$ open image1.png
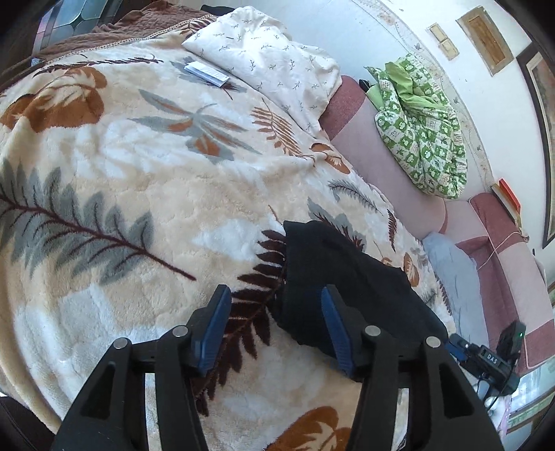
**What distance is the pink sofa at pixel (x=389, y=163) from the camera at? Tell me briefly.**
588 millimetres or so.

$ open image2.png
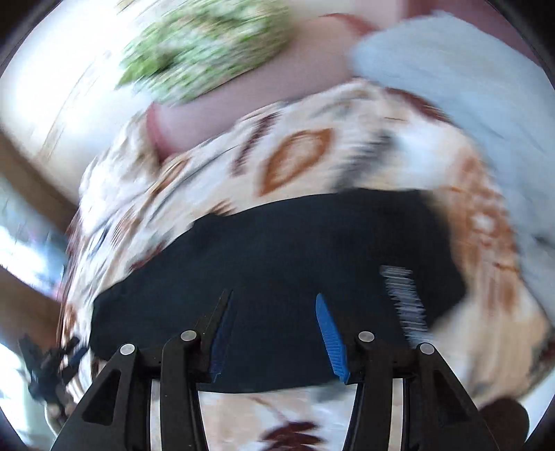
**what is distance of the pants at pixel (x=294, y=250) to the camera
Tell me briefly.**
189 millimetres.

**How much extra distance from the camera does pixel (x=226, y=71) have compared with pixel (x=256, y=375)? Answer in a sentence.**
It's 232 millimetres deeper.

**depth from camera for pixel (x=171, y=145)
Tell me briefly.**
552 millimetres, roughly.

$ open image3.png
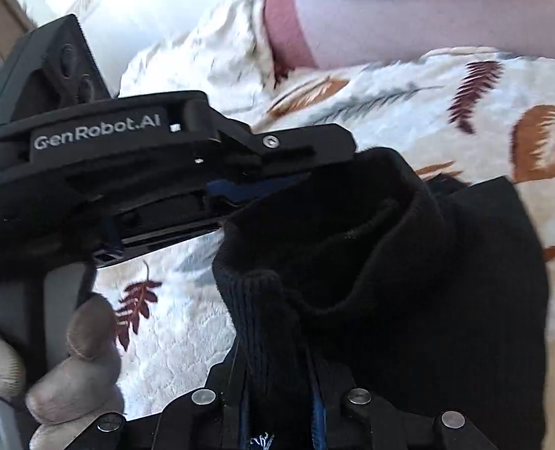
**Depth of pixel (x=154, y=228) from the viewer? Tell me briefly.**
Approximately 139 millimetres.

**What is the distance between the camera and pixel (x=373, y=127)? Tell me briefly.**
Roughly 326 millimetres from the viewpoint.

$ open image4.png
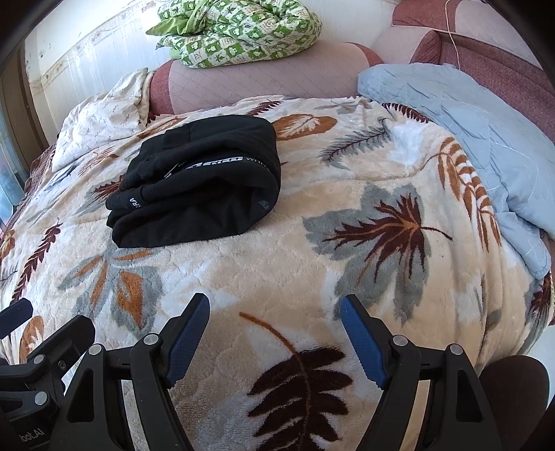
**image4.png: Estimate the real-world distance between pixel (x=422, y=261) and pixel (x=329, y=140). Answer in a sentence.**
They're about 227 millimetres apart.

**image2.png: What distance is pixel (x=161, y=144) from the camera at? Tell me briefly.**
About 548 millimetres from the camera.

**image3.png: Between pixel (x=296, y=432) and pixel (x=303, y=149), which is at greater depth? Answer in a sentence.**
The more distant is pixel (x=303, y=149).

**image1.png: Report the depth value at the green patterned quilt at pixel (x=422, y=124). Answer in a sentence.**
I'd say 488 millimetres.

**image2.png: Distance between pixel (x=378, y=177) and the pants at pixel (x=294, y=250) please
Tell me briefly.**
approx 151 millimetres

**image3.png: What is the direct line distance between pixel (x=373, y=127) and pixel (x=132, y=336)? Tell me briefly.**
approx 333 millimetres

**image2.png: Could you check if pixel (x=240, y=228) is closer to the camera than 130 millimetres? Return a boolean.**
false

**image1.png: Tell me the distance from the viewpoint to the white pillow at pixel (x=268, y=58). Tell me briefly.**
350 millimetres from the camera.

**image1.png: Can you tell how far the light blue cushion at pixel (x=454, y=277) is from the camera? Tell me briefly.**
542 millimetres or so.

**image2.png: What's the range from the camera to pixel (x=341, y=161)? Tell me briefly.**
Approximately 276 millimetres.

